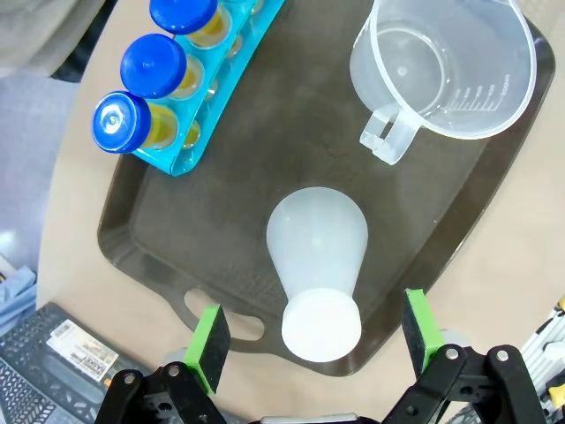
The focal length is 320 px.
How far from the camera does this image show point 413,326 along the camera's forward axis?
4.49 inches

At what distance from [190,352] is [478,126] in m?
0.170

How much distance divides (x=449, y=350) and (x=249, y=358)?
286mm

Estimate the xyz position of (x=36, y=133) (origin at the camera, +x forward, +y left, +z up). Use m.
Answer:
(1.207, 1.223, 0.410)

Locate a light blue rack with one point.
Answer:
(206,129)

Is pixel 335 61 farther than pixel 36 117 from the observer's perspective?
No

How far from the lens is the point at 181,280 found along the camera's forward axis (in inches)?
11.75

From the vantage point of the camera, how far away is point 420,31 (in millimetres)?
217

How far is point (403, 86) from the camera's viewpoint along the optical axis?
0.233 meters

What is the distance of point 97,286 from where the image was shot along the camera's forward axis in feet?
1.063

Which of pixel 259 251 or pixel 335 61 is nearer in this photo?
pixel 335 61

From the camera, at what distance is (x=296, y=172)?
26.3 centimetres

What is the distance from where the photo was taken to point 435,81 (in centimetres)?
22.9

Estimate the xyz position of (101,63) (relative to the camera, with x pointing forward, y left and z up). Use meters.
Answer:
(0.247, 0.174, 0.146)

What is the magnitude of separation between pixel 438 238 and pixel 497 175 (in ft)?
0.254

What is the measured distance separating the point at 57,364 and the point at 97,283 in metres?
0.112

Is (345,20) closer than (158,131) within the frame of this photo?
No

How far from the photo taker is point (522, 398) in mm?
61
